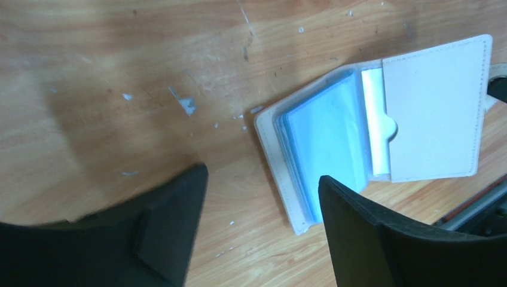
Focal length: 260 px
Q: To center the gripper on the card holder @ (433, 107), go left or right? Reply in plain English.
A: Measured against the claw, the card holder @ (433, 107) lies right.
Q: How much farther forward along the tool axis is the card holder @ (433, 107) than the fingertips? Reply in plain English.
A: Along the gripper's pointing direction, the card holder @ (433, 107) lies ahead of the fingertips by 4.7 centimeters.
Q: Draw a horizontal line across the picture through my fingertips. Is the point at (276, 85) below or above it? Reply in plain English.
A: The point at (276, 85) appears above the fingertips in the picture.
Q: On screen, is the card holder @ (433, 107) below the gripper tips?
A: No.
